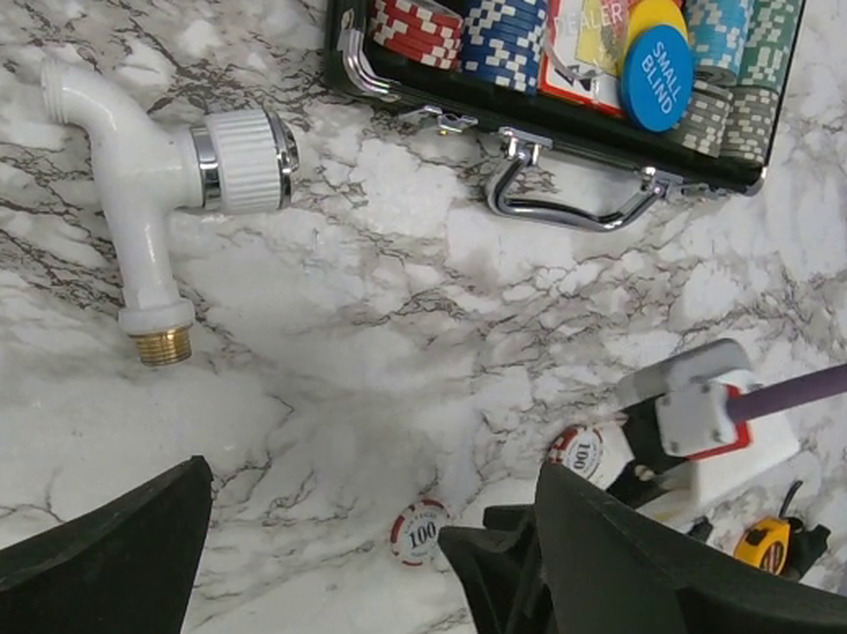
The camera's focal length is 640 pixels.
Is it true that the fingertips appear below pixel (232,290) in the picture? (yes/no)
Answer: yes
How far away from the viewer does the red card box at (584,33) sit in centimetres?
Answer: roughly 30.2 centimetres
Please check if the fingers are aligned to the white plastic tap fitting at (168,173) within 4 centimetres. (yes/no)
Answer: no
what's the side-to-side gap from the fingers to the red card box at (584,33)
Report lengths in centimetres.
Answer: right by 9.5 centimetres
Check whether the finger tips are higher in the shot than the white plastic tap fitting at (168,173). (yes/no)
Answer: no
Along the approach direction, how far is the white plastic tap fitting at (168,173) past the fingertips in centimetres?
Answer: roughly 12.6 centimetres
